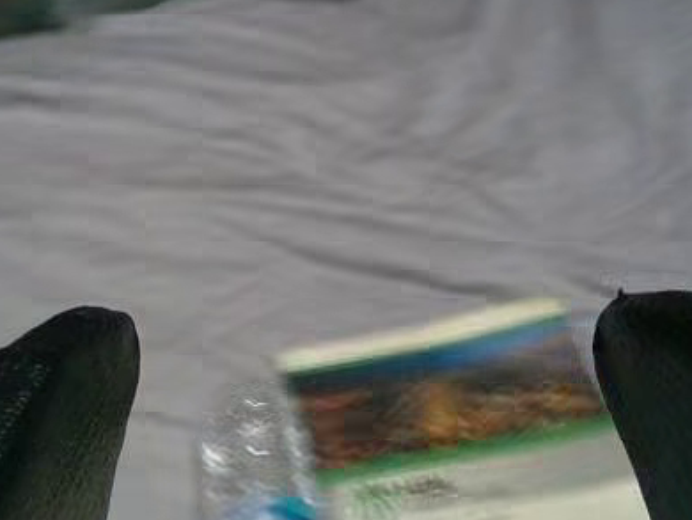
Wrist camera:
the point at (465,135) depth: 688 millimetres
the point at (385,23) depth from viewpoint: 856 millimetres
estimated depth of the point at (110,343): 92 millimetres
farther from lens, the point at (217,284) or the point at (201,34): the point at (201,34)
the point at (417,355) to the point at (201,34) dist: 532 millimetres
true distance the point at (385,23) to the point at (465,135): 241 millimetres
